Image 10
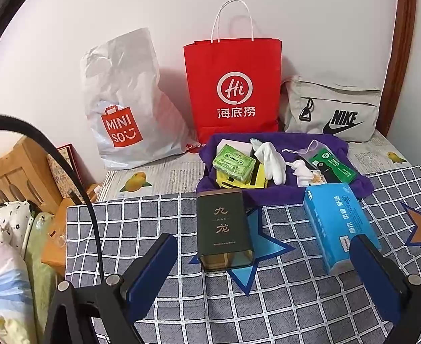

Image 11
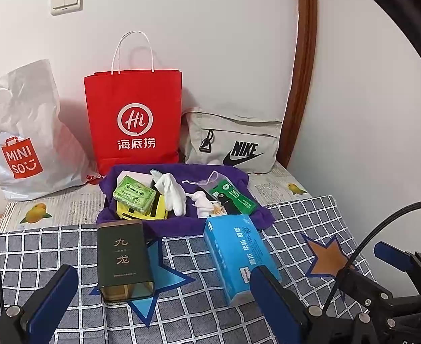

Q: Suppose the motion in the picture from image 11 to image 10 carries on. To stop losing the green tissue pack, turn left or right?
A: right
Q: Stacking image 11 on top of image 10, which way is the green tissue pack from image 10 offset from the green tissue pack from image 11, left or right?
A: right
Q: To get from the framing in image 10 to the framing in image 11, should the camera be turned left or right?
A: right
